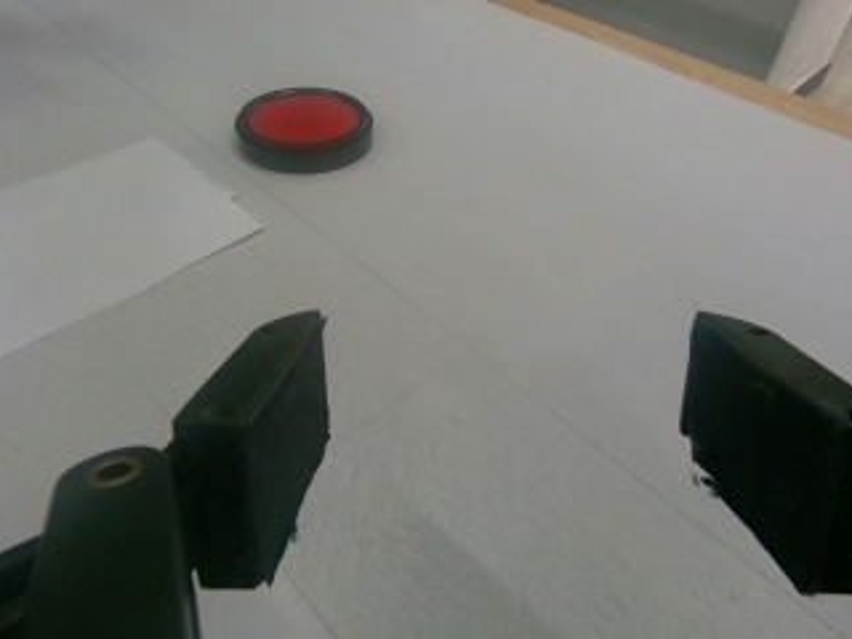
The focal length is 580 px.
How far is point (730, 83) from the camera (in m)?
0.444
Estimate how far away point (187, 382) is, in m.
0.189
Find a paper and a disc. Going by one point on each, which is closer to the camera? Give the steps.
Paper: pixel (38, 251), depth ≈ 22.9 cm
Disc: pixel (302, 129), depth ≈ 28.7 cm
Depths: 22.9 < 28.7
Answer: paper
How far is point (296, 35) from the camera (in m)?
0.402
